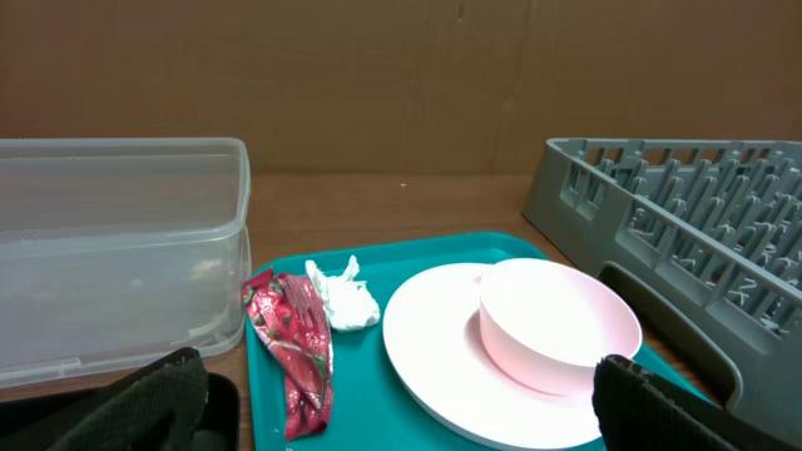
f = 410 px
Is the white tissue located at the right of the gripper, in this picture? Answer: no
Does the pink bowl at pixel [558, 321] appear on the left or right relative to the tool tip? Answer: right
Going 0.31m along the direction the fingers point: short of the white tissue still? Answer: no
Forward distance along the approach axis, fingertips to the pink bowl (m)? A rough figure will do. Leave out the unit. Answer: 0.22
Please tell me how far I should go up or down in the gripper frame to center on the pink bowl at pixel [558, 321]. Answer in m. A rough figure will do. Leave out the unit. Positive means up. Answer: -0.16
